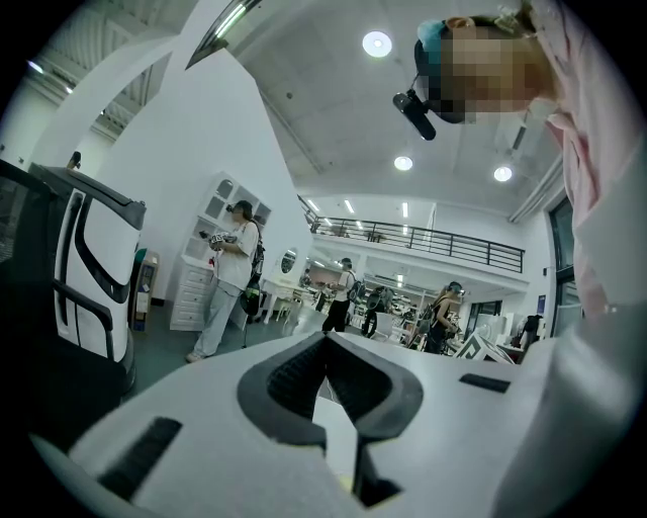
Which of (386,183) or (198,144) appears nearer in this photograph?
(198,144)

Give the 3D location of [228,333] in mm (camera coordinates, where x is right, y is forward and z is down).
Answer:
(-1190, 1637, 963)

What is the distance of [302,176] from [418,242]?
229.05 inches

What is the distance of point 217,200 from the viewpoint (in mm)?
1616

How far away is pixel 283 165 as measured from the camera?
2519mm

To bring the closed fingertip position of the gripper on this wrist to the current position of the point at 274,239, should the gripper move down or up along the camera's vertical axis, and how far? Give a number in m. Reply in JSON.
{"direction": "up", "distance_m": 0.393}

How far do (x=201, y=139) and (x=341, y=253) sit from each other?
494.0 centimetres

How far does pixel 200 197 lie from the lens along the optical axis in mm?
1526

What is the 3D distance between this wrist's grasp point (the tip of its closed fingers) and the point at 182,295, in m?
1.79

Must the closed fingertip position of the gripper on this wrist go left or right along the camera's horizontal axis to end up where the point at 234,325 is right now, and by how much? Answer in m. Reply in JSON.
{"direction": "left", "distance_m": 1.282}

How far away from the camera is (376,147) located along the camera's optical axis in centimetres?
461.8

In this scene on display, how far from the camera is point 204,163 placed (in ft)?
4.71

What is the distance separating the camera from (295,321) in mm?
3193

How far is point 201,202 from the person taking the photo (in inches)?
59.14

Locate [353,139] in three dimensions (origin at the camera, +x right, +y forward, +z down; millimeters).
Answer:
(1100, 4631, -4285)

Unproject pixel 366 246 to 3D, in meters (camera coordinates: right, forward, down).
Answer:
(1.373, 4.680, -0.354)

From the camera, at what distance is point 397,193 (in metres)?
5.00

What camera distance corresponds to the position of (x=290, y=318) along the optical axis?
3230mm

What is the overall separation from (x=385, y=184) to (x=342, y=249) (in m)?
3.02

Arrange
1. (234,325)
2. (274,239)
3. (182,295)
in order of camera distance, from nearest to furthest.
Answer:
(182,295)
(234,325)
(274,239)

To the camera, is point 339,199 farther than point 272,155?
Yes

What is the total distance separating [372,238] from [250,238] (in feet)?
15.36

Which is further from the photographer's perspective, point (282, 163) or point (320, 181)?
point (320, 181)

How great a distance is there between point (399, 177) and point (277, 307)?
5.87 m

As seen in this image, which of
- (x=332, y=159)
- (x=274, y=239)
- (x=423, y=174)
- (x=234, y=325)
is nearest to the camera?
(x=234, y=325)

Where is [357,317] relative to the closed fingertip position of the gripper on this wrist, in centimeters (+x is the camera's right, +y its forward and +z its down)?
(104.8, 431.4, 177.5)

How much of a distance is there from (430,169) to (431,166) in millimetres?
168
